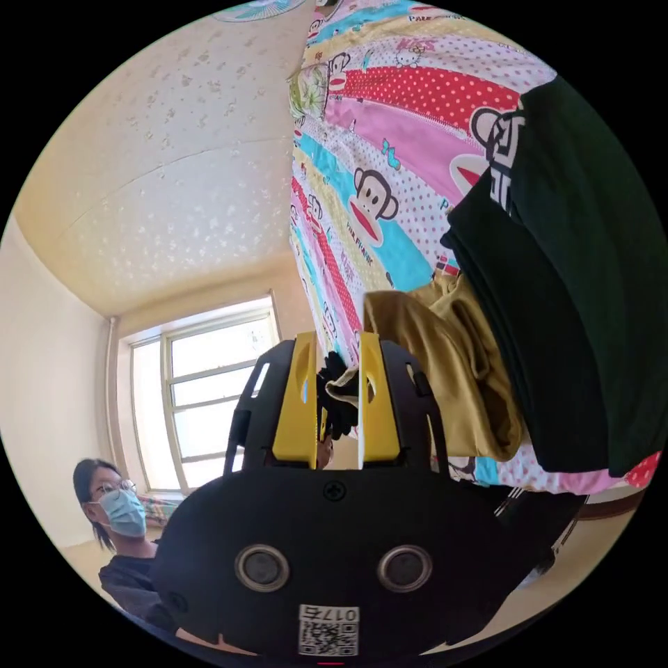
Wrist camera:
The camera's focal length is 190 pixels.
Along the optical axis, what's the offset from point [503, 273] to point [408, 184]? Report lengths in millimeters. Roughly is fine. Write numbers in words.
Answer: one hundred twenty-four millimetres
What's the range from the camera to point [275, 281]? Report lengths in millimeters. Roughly is fine. Write numbers in words.
Answer: one thousand six hundred ninety-two millimetres
I'd like the distance from the camera to point [405, 191]. Report lengths in millimeters. Roughly is fine. Write numbers in words.
Answer: two hundred sixty-four millimetres
